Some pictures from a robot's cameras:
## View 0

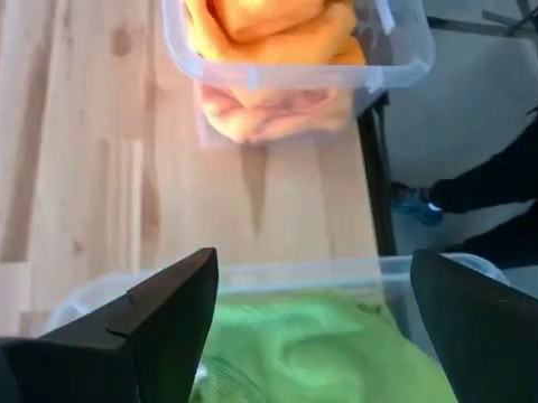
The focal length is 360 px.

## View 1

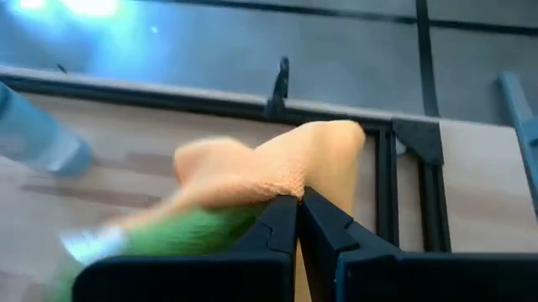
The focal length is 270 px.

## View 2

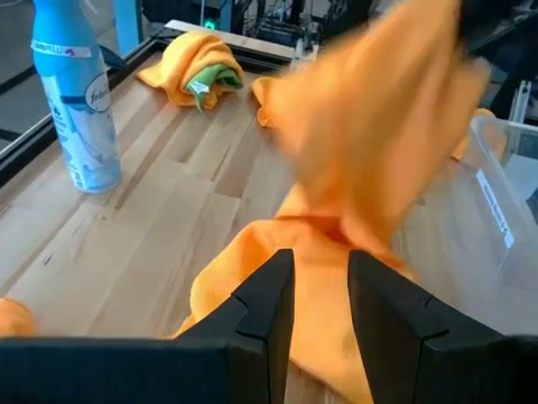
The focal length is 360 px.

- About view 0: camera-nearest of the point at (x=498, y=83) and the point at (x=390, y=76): The point at (x=390, y=76)
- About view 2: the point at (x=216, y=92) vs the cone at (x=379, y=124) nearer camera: The cone at (x=379, y=124)
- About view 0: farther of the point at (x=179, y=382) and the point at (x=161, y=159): The point at (x=161, y=159)
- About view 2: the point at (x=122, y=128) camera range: 56 centimeters
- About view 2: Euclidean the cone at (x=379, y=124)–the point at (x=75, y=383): 22 centimeters
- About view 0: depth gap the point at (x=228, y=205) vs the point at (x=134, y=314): 29 centimeters
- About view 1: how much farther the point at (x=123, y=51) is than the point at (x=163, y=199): 128 centimeters
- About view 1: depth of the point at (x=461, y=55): 156 centimeters
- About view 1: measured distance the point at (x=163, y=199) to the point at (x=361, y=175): 25 centimeters
